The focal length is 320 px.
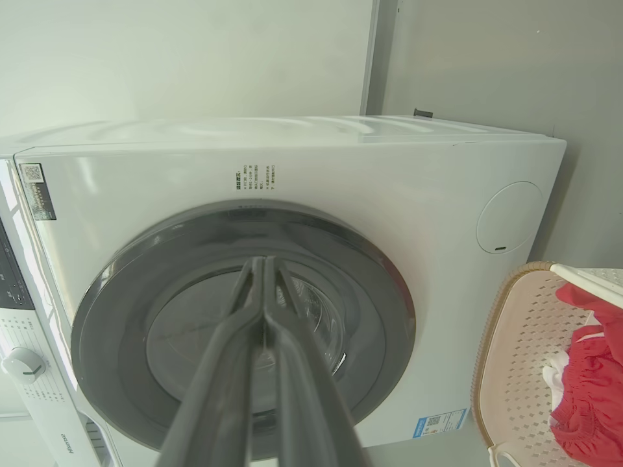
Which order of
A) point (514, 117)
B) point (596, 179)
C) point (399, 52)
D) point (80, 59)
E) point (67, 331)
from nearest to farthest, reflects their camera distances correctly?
point (67, 331) < point (596, 179) < point (514, 117) < point (80, 59) < point (399, 52)

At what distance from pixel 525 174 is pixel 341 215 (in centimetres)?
25.5

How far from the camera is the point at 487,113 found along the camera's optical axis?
25.40 inches

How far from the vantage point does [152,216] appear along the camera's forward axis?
37.0 centimetres

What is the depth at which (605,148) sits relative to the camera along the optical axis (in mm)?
451

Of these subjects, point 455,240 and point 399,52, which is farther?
point 399,52

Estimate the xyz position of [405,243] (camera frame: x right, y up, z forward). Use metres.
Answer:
(0.129, -0.015, 0.462)

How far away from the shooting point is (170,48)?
0.819m

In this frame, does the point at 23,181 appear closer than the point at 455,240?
Yes

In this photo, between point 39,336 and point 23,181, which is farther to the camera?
point 39,336

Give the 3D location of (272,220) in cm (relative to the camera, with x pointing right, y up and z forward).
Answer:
(-4.7, 1.5, 38.3)

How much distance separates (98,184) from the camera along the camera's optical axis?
34.4 centimetres

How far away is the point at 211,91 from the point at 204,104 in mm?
41

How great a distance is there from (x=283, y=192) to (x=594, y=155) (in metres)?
0.418

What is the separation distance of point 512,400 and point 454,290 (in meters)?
0.173

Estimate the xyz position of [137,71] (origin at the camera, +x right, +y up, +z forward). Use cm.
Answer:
(-44.5, 41.7, 81.7)

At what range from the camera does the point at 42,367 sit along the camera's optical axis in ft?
1.492

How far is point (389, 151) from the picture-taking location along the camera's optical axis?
411mm

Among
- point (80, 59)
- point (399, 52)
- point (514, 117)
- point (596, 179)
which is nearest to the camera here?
point (596, 179)

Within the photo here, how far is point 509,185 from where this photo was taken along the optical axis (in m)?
0.465

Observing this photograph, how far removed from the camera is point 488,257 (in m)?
0.503

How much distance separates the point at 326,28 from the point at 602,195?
2.436ft

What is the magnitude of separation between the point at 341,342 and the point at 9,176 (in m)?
0.482
